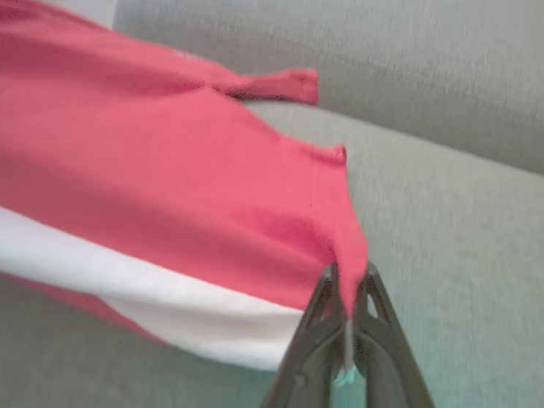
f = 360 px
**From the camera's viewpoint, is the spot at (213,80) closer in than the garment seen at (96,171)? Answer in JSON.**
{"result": false}

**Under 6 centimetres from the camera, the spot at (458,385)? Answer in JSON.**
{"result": false}

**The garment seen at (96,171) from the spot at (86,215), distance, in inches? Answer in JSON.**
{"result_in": 0.8}

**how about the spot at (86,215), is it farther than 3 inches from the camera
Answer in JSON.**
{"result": true}

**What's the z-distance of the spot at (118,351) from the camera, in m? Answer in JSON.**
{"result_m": 0.132}

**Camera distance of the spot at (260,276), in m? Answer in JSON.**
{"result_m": 0.139}

